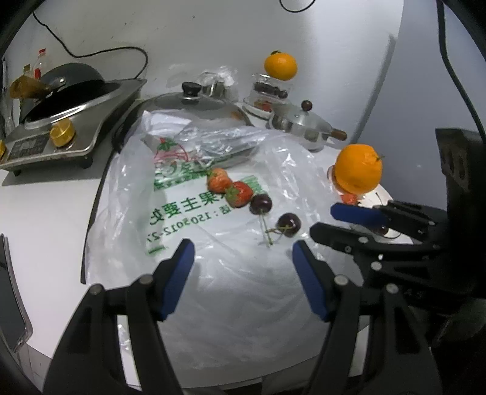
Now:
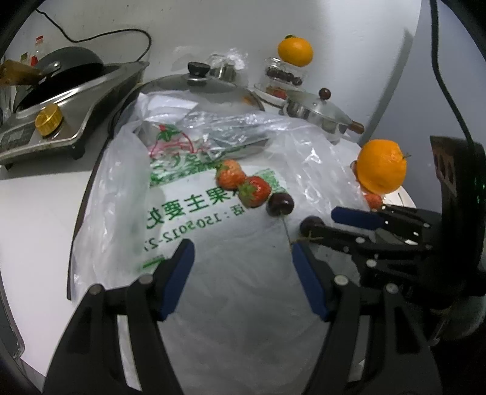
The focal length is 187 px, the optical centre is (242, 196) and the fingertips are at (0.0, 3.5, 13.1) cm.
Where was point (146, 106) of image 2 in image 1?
[149, 122]
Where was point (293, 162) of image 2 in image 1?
[274, 167]
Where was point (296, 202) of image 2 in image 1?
[276, 202]
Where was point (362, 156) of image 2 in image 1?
[339, 160]
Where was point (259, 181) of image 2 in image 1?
[242, 185]
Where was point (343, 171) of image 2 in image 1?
[316, 174]
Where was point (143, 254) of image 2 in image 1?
[147, 244]
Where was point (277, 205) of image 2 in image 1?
[258, 204]
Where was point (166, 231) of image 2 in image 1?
[166, 226]
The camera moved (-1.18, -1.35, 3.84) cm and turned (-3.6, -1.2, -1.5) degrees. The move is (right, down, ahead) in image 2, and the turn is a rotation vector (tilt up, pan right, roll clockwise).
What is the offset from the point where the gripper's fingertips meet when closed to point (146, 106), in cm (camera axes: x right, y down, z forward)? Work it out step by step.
Match in image 1: (149, 122)
Lens distortion: too large to triangulate
Depth ≈ 16.2 cm
Right of the camera ≈ -10.1 cm
Down from the camera ≈ -9.5 cm
Offset = (right, down, depth) - fingertips = (-10.1, -9.5, 16.2) - (0.0, 3.5, 13.1) = (-10.1, -13.0, 3.1) cm
Between the fingers? no
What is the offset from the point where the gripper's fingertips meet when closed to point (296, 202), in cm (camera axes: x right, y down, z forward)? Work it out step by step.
Match in image 1: (276, 202)
Lens distortion: too large to triangulate
Depth ≈ 22.5 cm
Right of the camera ≈ 6.8 cm
Down from the camera ≈ 0.7 cm
Offset = (right, down, depth) - fingertips = (6.8, 0.7, 22.5) - (0.0, 3.5, 13.1) = (6.8, -2.8, 9.4) cm
Between the fingers? no
